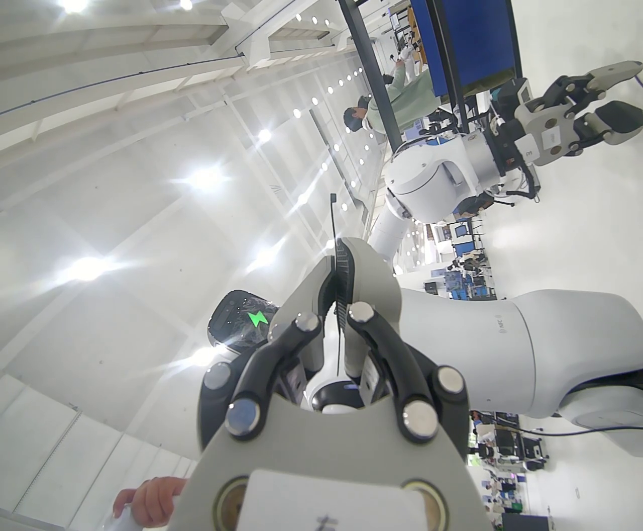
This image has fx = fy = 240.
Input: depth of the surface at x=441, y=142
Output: That's 326 millimeters.
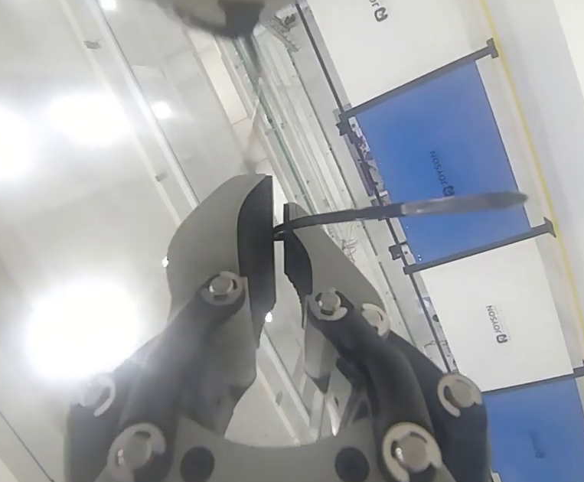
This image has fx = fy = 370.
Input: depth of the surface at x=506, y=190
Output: That's 2962 millimeters.
